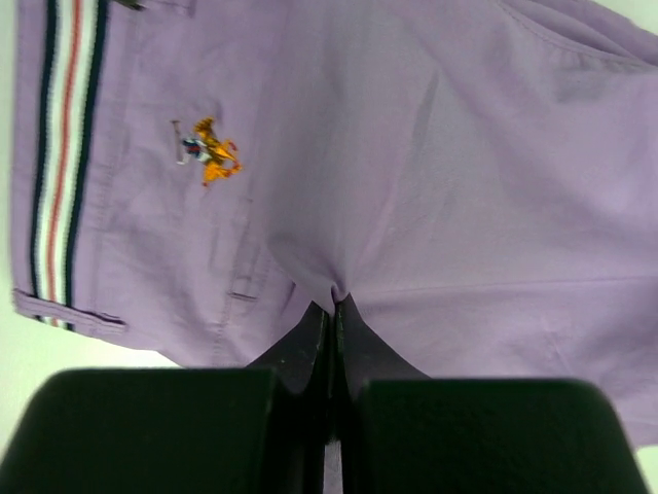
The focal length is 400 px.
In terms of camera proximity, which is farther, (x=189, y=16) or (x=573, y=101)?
(x=573, y=101)

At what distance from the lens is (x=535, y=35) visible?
0.177 metres

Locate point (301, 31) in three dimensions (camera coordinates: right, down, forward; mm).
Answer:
(-14, -91, 167)

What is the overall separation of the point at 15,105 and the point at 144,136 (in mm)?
51

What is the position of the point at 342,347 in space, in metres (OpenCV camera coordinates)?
(0.002, 0.022, 0.091)

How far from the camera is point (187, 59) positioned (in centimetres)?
16.9

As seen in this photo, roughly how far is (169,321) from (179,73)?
0.396 feet

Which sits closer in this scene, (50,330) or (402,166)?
(402,166)

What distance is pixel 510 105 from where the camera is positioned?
0.187 m

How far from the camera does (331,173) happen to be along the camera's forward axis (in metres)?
0.185

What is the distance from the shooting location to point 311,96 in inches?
6.89

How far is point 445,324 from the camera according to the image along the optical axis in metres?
0.219

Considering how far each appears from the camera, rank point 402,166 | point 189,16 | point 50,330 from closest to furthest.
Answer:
point 189,16
point 402,166
point 50,330

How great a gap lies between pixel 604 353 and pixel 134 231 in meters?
0.277

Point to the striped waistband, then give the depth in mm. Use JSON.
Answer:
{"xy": [64, 154], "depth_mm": 179}

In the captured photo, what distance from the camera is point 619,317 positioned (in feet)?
0.782

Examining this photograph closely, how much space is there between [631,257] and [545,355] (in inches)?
2.88

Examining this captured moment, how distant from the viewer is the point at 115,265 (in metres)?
0.197
